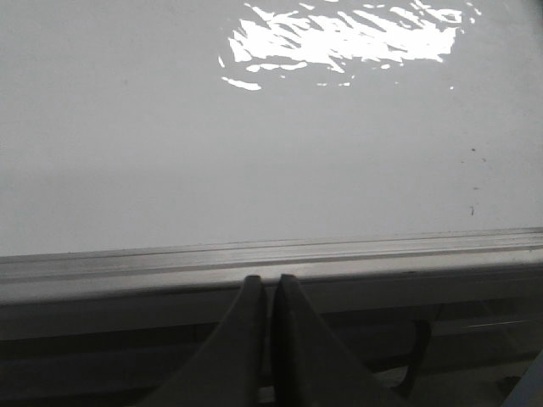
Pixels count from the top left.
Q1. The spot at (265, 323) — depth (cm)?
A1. Roughly 9.6cm from the viewpoint.

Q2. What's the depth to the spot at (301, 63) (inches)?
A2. Looks like 7.9in.

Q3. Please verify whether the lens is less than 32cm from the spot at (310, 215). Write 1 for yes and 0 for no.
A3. 1

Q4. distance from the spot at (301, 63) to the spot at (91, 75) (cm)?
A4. About 9.5cm apart.

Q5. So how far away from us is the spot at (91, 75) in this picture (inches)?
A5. The spot at (91, 75) sits about 7.3in away.

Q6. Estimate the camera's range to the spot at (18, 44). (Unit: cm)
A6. Looks like 18.1cm.

